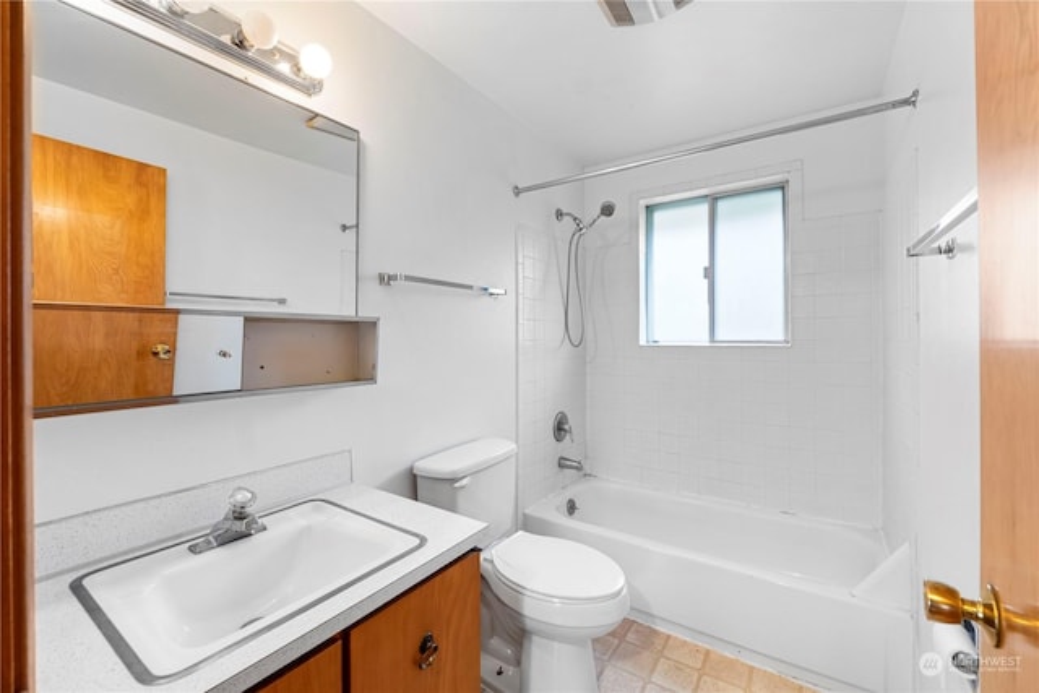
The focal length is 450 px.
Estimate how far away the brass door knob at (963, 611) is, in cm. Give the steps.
Edge pixels: (925, 613), (1002, 613)
Actual span ≈ 8.8 cm
Span in the image = 1002 − 925 = 77 px
Depth = focal length × actual span / span in the image = 450 × 8.8 / 77 = 51.4 cm
